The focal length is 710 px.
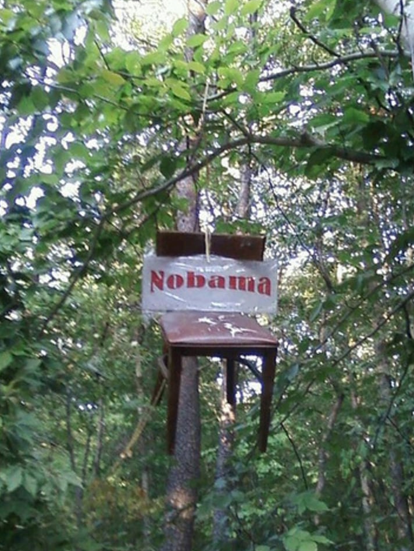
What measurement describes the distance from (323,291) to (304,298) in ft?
0.83

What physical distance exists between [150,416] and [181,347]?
330 centimetres

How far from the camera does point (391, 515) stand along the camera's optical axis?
3.23m

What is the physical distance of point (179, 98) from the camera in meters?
2.10

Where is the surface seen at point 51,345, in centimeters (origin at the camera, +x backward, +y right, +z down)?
(-233, -51, 23)

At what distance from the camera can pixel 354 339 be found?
4.75 meters

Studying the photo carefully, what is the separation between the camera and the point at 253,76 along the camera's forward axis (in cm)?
203

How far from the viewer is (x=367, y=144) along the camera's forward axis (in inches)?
82.3

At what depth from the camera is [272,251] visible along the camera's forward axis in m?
6.19

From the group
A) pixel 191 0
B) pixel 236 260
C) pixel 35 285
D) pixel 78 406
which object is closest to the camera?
pixel 236 260

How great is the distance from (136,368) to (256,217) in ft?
5.59

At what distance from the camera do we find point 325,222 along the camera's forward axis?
3.10 meters

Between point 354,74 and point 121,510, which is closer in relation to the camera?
point 354,74

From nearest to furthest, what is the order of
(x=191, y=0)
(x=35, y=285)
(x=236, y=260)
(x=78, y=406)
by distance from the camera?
1. (x=236, y=260)
2. (x=35, y=285)
3. (x=78, y=406)
4. (x=191, y=0)

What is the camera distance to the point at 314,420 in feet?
21.6

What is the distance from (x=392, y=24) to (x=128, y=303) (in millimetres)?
3575

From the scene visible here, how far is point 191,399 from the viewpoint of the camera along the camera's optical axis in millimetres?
6054

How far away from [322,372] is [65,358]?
3.09 ft

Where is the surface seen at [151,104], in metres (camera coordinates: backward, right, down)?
(-2.15, -0.17, -0.52)

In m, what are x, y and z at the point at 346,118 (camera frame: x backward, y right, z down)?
(-2.03, 0.40, -0.45)

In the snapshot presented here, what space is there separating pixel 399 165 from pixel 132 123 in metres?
0.80

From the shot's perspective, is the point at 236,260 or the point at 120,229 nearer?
the point at 236,260

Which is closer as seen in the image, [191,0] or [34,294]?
[34,294]
